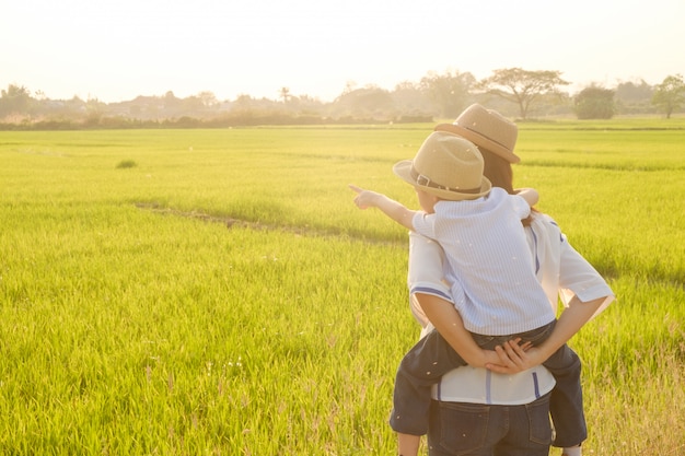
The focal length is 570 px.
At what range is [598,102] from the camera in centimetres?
6794

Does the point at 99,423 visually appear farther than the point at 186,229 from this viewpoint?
No

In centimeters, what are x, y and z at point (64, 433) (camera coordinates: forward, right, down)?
(221, -108, 80)

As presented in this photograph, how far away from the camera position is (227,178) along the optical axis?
1223cm

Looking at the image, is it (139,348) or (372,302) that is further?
(372,302)

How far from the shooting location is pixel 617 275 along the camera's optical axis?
16.4 feet

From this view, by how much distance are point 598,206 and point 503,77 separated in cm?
7139

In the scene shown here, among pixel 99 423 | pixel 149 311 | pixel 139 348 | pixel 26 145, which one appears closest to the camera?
pixel 99 423

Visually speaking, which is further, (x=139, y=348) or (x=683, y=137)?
(x=683, y=137)

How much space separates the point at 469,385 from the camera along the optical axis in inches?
58.5

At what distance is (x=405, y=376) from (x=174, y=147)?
86.5 feet

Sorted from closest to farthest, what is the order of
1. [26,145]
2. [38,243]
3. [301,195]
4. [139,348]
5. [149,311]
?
1. [139,348]
2. [149,311]
3. [38,243]
4. [301,195]
5. [26,145]

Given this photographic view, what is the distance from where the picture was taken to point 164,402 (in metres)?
2.39

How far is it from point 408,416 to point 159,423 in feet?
4.03

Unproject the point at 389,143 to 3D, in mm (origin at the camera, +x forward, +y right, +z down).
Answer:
(26625, 2177, -3945)

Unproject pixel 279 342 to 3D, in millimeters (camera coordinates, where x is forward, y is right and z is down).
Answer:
(3143, -348, 635)

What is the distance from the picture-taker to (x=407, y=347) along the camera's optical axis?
310 centimetres

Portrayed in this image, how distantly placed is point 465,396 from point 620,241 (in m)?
4.87

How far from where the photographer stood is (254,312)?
3.61 meters

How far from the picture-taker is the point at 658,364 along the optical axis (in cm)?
283

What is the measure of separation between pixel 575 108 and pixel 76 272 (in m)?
76.9

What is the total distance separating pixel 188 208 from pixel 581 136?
28.6 metres

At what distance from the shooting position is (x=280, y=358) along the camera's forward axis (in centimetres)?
295
